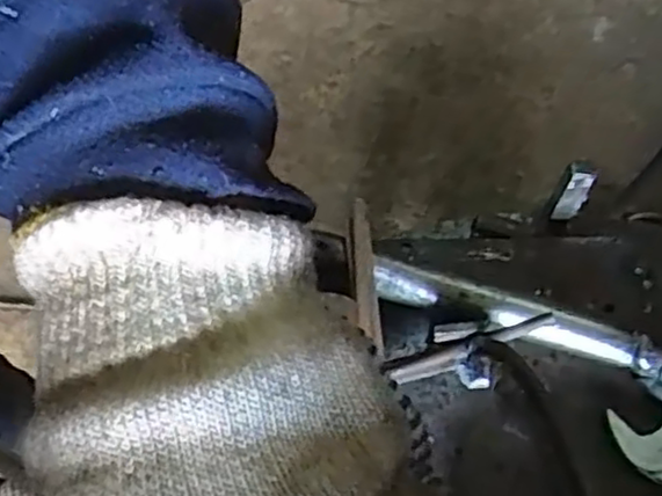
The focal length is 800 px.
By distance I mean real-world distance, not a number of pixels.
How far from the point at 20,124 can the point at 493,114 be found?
1236mm

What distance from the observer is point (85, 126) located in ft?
0.598

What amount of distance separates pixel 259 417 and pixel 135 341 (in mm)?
32

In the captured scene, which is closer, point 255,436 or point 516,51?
point 255,436

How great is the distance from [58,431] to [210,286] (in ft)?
0.145

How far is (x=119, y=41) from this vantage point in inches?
7.30

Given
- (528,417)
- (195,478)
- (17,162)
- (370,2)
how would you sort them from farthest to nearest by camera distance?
(370,2) > (528,417) > (17,162) > (195,478)

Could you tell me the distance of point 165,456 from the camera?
0.533 feet

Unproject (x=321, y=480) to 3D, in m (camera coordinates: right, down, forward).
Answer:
(-0.002, 0.049, 0.167)

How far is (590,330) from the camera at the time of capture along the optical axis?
33.1 centimetres

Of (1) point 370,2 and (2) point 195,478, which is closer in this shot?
(2) point 195,478

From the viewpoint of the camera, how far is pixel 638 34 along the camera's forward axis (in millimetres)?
1440

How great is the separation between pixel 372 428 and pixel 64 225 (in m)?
0.082

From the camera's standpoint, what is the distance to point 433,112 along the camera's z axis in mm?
1362

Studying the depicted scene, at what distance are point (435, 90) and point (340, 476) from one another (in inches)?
48.99

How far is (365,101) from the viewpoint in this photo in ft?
4.552

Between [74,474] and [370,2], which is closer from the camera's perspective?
[74,474]

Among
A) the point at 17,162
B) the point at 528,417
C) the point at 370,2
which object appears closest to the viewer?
the point at 17,162

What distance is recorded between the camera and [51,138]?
182mm

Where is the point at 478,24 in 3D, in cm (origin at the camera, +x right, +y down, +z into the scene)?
(27.0, -40.9, 146.0)

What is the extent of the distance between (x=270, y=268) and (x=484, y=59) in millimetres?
1365

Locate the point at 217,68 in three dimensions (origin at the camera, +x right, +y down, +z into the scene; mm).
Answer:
(-27, -42, 188)

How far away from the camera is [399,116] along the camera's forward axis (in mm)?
1332
